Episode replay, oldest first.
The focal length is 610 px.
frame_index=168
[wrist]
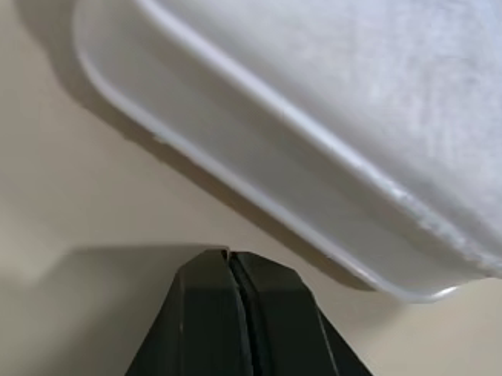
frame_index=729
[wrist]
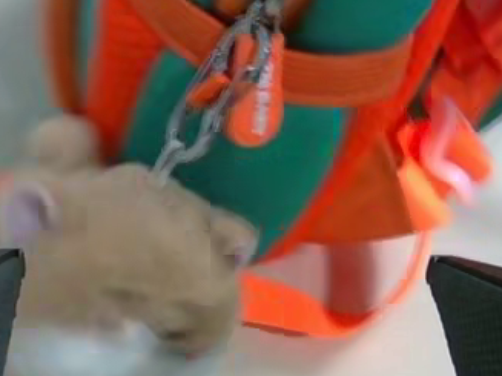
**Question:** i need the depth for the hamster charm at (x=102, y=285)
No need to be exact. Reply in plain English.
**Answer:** The image puts the hamster charm at (x=102, y=285) at a depth of 126 millimetres.

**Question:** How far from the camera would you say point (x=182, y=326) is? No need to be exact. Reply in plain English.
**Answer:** Looking through the camera, point (x=182, y=326) is about 135 millimetres away.

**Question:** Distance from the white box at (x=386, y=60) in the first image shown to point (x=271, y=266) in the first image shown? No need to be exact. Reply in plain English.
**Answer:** The vector from point (x=271, y=266) in the first image shown to the white box at (x=386, y=60) in the first image shown has a length of 29 millimetres.

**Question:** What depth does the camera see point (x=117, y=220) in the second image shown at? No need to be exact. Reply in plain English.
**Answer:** The range from the camera to point (x=117, y=220) in the second image shown is 129 millimetres.

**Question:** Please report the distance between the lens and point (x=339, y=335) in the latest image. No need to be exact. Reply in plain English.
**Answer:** The distance from the camera to point (x=339, y=335) in the latest image is 215 millimetres.

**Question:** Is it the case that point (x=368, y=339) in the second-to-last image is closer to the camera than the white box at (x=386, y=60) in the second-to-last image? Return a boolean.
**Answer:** false

